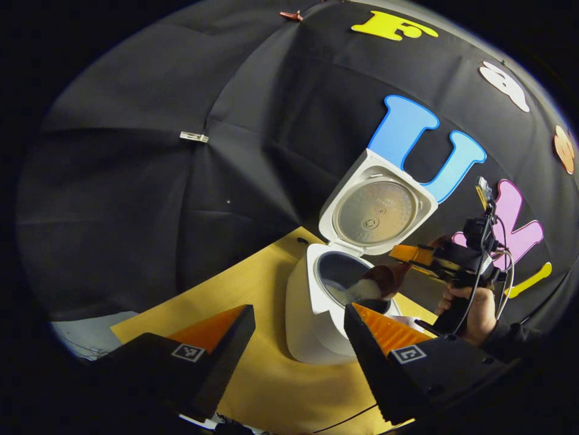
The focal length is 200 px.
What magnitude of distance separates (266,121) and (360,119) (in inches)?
12.30

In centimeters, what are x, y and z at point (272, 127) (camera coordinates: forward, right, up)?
(59.9, -6.4, 35.3)

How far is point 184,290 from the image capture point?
30.02 inches

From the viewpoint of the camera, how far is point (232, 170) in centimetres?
64.0

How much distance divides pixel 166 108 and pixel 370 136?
582 mm

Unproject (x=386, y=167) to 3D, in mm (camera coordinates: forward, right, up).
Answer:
(326, 185, 112)

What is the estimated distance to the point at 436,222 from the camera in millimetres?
468

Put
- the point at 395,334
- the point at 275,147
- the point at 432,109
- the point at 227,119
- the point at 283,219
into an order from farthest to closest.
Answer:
the point at 283,219 → the point at 275,147 → the point at 227,119 → the point at 432,109 → the point at 395,334

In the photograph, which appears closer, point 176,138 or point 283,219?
point 176,138

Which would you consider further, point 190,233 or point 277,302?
point 190,233

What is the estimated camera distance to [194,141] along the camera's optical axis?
503 millimetres

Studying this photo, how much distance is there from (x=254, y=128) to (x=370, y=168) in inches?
17.58

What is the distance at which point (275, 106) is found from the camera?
55.5 centimetres

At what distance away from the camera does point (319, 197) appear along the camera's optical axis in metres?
0.655

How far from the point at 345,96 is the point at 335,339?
651 millimetres

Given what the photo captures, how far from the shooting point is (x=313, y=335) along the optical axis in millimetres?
233

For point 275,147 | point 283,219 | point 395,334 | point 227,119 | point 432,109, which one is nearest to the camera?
point 395,334

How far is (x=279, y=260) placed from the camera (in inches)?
22.29

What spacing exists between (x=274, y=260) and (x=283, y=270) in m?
0.044

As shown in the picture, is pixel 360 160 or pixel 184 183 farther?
pixel 184 183

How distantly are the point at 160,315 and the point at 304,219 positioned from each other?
640mm

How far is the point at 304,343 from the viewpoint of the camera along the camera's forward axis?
24.9 cm

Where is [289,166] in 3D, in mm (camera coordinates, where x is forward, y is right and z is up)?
(642, -1, 199)
